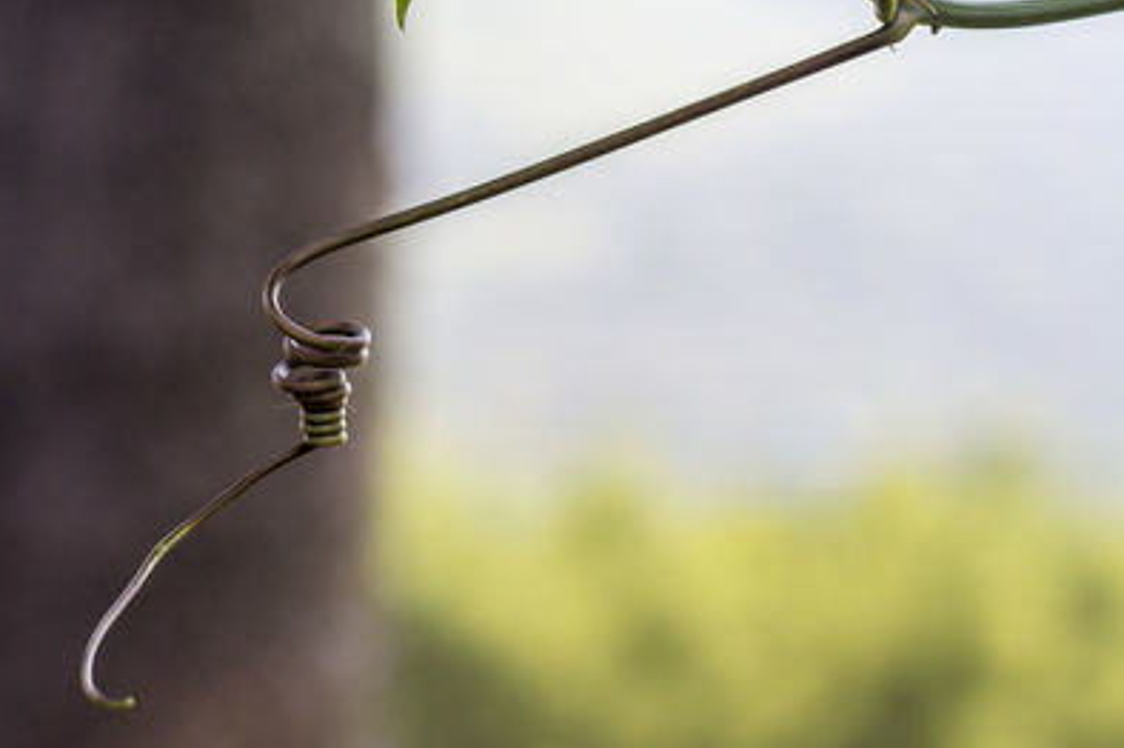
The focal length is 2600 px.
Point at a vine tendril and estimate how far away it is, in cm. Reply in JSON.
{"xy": [349, 341], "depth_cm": 23.3}
